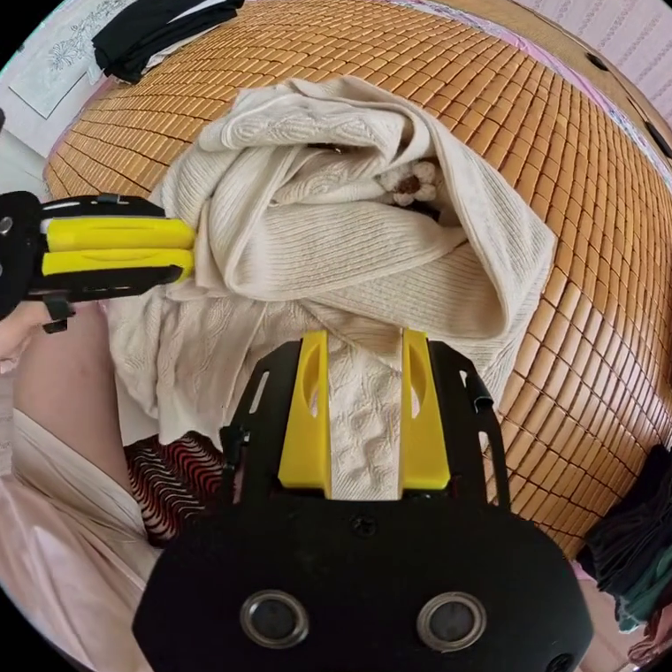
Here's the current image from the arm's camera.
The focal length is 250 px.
The depth of pixel column 535, row 202 is 18.4 centimeters.
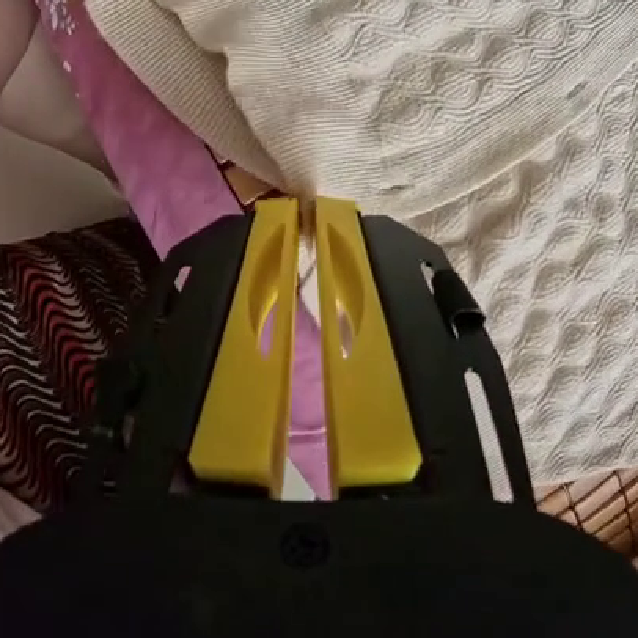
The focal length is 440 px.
The depth of pixel column 142, row 201 is 22.3 centimeters.
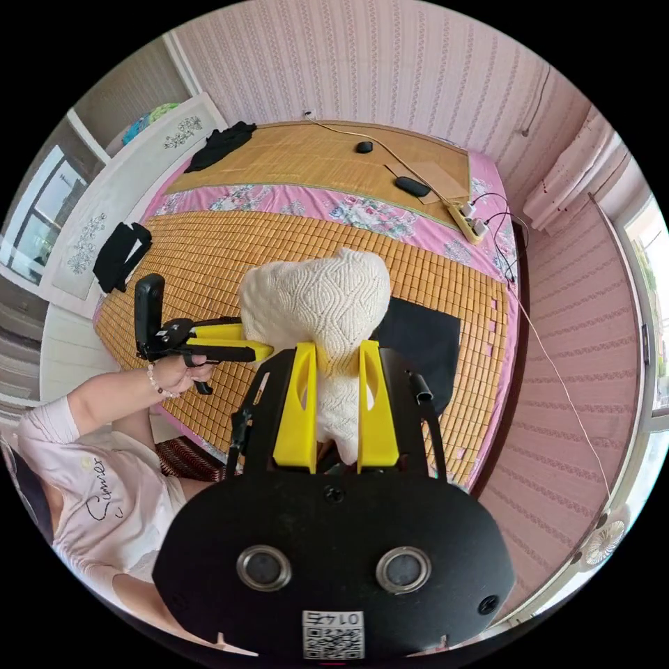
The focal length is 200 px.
The depth of pixel column 506, row 383 is 44.8 centimeters.
